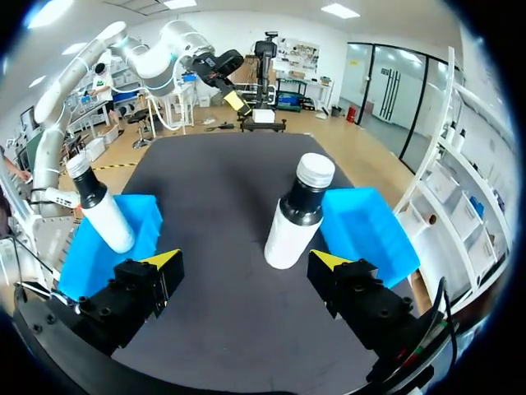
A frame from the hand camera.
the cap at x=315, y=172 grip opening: 39 mm
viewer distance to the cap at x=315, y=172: 164 mm
